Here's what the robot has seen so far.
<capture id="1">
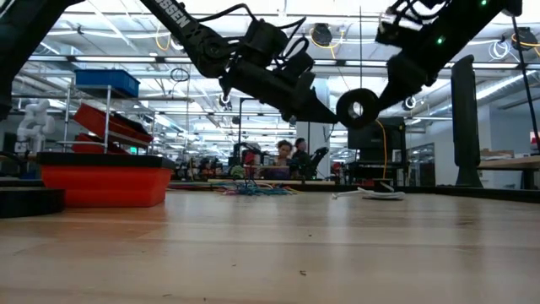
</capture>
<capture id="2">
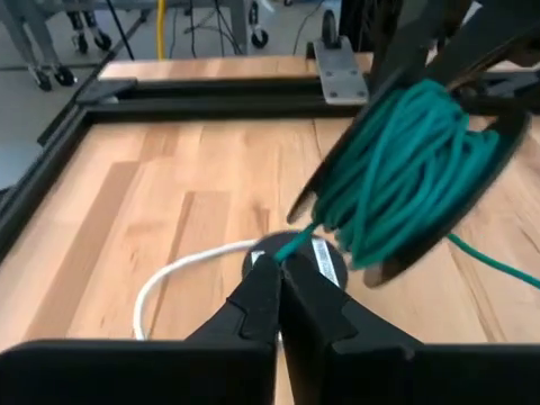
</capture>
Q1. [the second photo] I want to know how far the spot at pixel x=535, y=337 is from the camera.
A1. Approx. 238 mm

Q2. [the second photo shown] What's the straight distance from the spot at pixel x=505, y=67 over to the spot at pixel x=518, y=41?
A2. Approx. 438 mm

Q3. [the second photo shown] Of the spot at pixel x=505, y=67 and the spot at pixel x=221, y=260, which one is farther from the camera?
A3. The spot at pixel x=505, y=67

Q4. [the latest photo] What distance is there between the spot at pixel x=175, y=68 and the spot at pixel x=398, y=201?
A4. Approx. 520 mm

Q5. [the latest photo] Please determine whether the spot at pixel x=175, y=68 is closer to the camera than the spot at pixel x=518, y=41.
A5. No

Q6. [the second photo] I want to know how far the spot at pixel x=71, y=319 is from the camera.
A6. Approx. 248 mm

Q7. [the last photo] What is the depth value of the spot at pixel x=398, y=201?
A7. Approx. 100 mm

